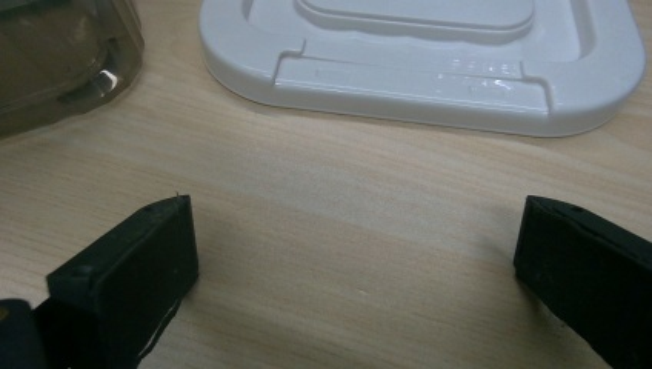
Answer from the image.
### How far away does the spot at pixel (645, 143) sit from the point where this was shot in inches?
4.5 inches.

### So which is further, the spot at pixel (128, 205) or the spot at pixel (232, 93)?
The spot at pixel (232, 93).

### Distance between the spot at pixel (232, 93) and the spot at pixel (459, 176) please
Measure in inches.
3.5 inches.

### Estimate how far the spot at pixel (618, 53) lies from the spot at pixel (271, 351) in the physical scene. Measure in inches.
6.0 inches.

### How far into the scene is the spot at pixel (271, 351), counting from the camera in inches?
3.4 inches.

### Estimate the camera's range to the spot at pixel (459, 176). Measure in inches.
4.3 inches.

### Camera-to-spot at pixel (406, 39) range in inches?
5.1 inches.

